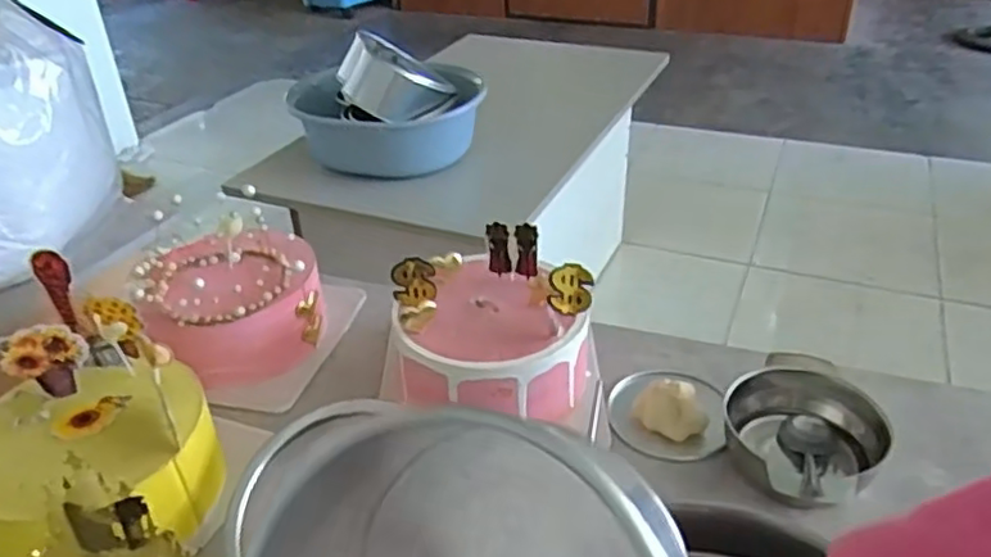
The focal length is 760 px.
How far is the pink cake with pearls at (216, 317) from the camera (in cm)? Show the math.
Endpoints: (134, 305), (323, 305)
Real size: about 19.1 cm
Apparent size = 323 - 134 = 189 px
Distance = focal length * real size / apparent size = 760 * 19.1 / 189 = 76.8 cm
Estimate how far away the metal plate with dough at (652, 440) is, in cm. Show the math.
Endpoints: (607, 416), (724, 417)
Real size: about 10.4 cm
Apparent size = sqrt((724 - 607)^2 + (417 - 416)^2) = 117 px
Distance = focal length * real size / apparent size = 760 * 10.4 / 117 = 67.6 cm
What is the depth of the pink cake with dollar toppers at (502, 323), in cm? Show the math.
Endpoints: (384, 370), (598, 372)
Real size: about 19.5 cm
Apparent size = sqrt((598 - 384)^2 + (372 - 370)^2) = 214 px
Distance = focal length * real size / apparent size = 760 * 19.5 / 214 = 69.3 cm
